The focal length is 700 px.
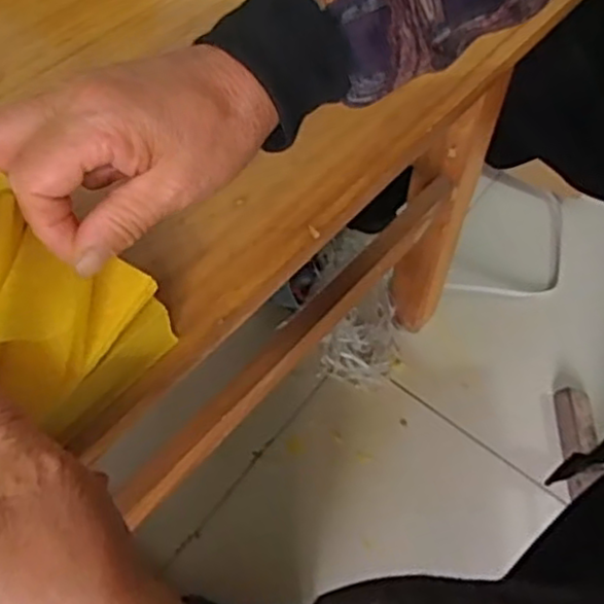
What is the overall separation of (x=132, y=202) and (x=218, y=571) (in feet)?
1.75

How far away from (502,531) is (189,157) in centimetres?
59.5

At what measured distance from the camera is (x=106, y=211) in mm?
265

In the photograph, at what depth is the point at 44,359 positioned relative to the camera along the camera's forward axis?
27.1 centimetres

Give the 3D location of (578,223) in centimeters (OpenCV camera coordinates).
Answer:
(34.5, -10.6, 93.4)

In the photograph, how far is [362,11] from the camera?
0.28 meters

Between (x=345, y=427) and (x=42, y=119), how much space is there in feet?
1.98

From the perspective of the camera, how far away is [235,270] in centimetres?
34.7

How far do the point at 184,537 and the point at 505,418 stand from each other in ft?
1.17

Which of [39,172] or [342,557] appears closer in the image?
[39,172]

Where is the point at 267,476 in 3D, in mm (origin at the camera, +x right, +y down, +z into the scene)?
(-41, 174, 773)

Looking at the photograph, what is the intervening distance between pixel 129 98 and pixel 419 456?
622 millimetres

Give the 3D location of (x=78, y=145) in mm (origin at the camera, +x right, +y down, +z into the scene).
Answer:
(-81, -56, 242)

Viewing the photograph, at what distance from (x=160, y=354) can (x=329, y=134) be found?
162mm

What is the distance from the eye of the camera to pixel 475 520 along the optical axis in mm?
752

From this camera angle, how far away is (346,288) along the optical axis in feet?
1.94

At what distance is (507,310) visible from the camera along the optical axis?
2.930ft

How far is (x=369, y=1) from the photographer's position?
0.27 metres

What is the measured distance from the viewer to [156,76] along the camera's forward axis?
0.26 m
